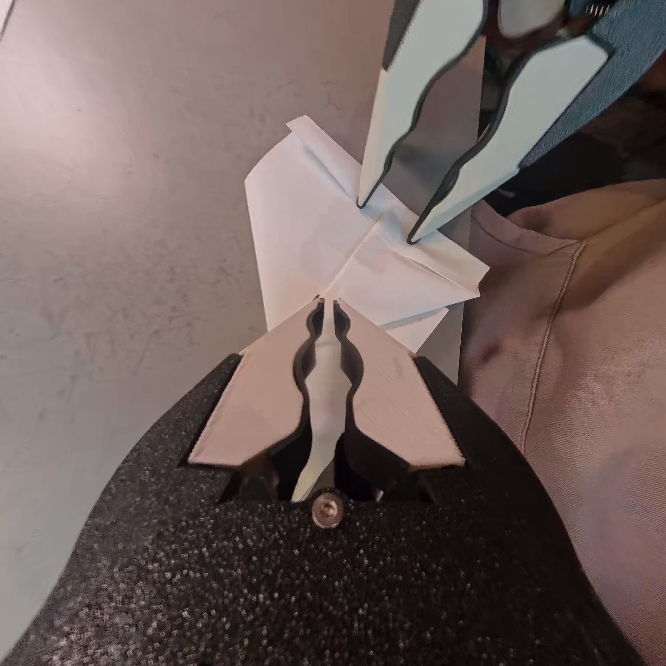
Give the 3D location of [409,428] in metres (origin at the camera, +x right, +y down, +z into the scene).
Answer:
(0.020, 0.025, 0.072)

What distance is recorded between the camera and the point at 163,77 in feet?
0.547

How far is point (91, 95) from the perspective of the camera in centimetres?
15.7

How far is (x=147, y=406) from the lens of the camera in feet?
0.463

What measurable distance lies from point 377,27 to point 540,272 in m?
0.218

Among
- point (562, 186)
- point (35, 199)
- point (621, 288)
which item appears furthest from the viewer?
point (562, 186)

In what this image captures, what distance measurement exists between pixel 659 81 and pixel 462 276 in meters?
2.148

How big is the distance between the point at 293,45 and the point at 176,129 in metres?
0.102

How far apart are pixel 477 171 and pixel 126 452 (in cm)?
22.2

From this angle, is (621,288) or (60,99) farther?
(621,288)

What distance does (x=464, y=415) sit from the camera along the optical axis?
76 millimetres

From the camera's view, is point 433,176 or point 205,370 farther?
point 433,176

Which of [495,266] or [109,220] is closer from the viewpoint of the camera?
[109,220]

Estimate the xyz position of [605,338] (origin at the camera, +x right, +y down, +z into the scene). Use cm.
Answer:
(16.1, 0.3, 16.5)

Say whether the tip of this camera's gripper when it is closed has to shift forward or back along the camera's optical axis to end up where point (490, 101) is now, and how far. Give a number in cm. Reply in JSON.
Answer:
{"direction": "forward", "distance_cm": 9.5}

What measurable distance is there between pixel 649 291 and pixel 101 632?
256 mm

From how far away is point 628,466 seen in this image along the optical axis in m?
0.141

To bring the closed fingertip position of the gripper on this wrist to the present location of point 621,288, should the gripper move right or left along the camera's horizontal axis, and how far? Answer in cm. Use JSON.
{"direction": "right", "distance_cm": 17.8}

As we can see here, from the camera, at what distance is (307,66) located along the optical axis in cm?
18.9

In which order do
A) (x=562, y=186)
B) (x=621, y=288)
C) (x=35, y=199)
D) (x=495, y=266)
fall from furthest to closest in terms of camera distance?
(x=562, y=186)
(x=495, y=266)
(x=621, y=288)
(x=35, y=199)

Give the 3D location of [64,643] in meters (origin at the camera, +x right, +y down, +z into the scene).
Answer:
(-0.037, 0.043, 0.039)

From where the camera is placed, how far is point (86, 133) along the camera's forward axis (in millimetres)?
153

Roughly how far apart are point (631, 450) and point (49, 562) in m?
0.281

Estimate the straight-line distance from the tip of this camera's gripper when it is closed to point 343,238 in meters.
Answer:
0.052

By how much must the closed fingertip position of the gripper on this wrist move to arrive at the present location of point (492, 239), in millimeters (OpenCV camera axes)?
(139, -68, 91)

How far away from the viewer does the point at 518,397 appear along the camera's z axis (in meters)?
0.189

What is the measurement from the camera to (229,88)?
17.5 cm
